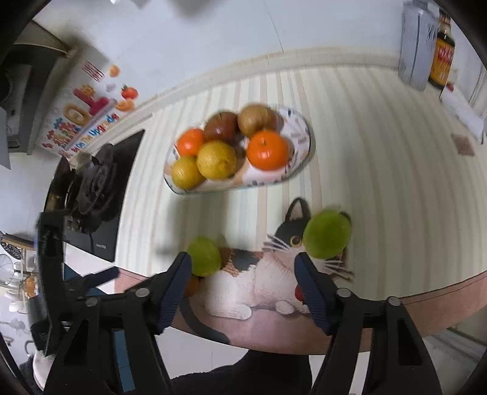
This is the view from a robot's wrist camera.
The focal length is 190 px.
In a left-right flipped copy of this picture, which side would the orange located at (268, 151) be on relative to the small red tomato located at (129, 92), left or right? left
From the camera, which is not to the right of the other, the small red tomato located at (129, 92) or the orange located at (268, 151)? the small red tomato
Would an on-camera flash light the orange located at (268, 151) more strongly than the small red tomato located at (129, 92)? yes
